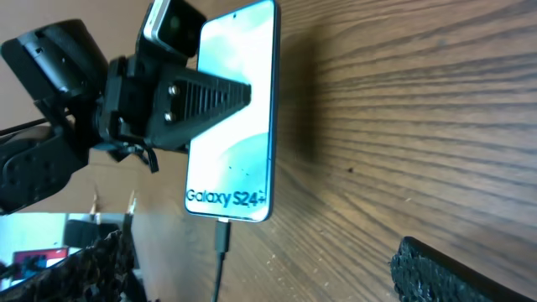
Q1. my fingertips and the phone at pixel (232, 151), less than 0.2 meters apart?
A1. yes

